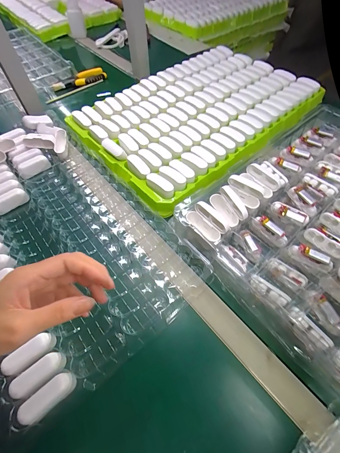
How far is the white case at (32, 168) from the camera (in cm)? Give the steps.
Opposite edges: (18, 174), (48, 159)
Real size ≈ 7.3 cm
Size in the image = √((48 - 18)² + (174 - 159)²) = 34 px
Focal length ≈ 230 px
Depth = focal length · real size / size in the image = 230 · 7.3 / 34 = 49.4 cm
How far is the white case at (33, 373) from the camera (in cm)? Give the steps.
Opposite edges: (10, 396), (63, 355)
Real size ≈ 8.5 cm
Size in the image = √((63 - 10)² + (396 - 355)²) = 67 px
Depth = focal length · real size / size in the image = 230 · 8.5 / 67 = 29.2 cm
